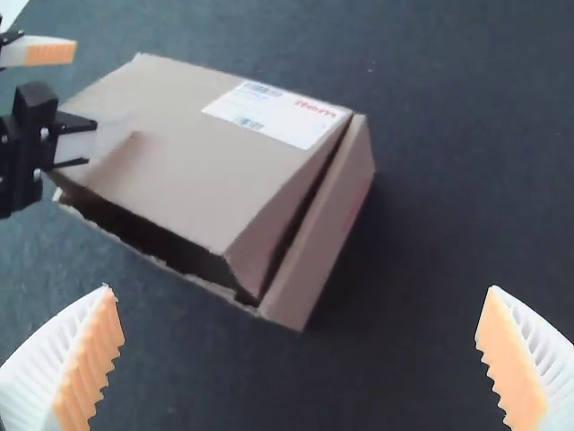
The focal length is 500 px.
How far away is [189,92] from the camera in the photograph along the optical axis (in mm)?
281

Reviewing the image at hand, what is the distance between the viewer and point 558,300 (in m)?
0.293

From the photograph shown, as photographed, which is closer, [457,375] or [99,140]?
[99,140]

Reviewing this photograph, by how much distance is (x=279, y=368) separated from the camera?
0.322m

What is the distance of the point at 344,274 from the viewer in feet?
1.091

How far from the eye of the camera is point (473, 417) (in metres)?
0.282

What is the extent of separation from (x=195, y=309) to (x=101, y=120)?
0.154 m

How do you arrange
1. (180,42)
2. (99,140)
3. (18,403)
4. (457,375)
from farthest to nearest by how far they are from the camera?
(180,42), (457,375), (99,140), (18,403)

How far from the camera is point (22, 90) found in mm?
206

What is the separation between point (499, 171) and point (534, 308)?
0.339 ft

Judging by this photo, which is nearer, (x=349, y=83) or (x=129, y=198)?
(x=129, y=198)

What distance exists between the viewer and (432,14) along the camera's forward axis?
38.5 cm

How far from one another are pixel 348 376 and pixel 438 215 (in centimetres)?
12.5

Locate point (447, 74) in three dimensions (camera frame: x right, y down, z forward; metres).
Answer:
(0.123, -0.122, 0.364)

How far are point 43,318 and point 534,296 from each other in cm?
39.2

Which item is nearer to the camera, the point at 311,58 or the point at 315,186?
the point at 315,186

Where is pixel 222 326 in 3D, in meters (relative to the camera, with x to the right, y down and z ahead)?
(-0.050, 0.070, 0.339)

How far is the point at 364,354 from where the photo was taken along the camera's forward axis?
1.026ft

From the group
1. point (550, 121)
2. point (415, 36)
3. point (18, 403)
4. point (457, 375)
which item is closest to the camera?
point (18, 403)

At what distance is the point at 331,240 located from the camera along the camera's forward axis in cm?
30.3

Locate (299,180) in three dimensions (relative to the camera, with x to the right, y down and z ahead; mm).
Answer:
(3, -22, 242)

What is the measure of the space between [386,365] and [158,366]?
0.536 feet

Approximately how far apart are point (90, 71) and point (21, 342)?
11.10 inches
